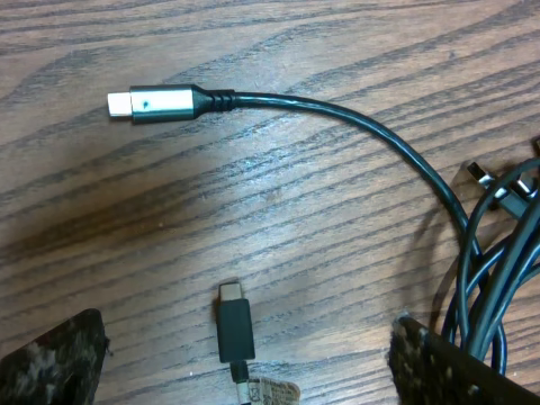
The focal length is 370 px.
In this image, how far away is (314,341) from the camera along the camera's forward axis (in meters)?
0.148

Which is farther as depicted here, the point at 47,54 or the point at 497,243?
the point at 497,243

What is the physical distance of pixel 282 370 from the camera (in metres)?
0.146

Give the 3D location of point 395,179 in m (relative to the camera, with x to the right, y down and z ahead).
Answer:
(0.051, -0.009, 0.151)

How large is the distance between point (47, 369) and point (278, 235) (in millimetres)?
89

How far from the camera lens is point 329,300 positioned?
0.148 meters

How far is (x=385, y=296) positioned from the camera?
0.153 meters

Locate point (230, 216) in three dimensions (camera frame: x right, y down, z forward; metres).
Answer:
(-0.015, 0.005, 0.137)

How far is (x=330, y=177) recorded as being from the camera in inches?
5.69

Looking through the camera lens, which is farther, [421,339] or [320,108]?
[320,108]

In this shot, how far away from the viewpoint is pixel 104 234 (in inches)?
5.04

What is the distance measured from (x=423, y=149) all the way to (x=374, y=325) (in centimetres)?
7.6

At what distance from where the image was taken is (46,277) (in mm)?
125

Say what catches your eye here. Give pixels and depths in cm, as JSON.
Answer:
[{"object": "small black rectangular plug", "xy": [234, 326], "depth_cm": 13.0}, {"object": "silvery metal-shelled plug", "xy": [153, 104], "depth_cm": 12.0}]

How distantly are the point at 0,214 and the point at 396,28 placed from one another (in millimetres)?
162

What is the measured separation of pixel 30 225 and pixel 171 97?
66 millimetres

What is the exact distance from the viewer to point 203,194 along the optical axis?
0.442 feet
